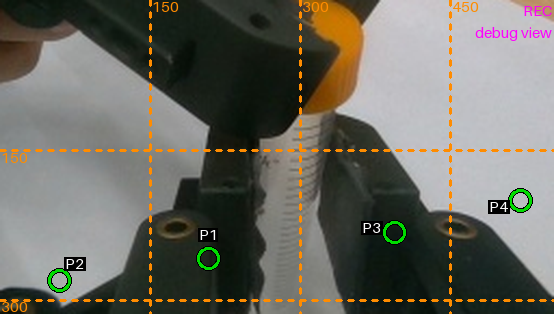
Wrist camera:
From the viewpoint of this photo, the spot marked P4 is 27.6 cm away.
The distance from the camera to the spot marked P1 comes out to 6.5 cm.
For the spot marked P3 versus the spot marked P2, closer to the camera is the spot marked P3.
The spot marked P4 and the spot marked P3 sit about 22.9 cm from each other.
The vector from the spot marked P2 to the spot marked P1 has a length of 18.7 cm.
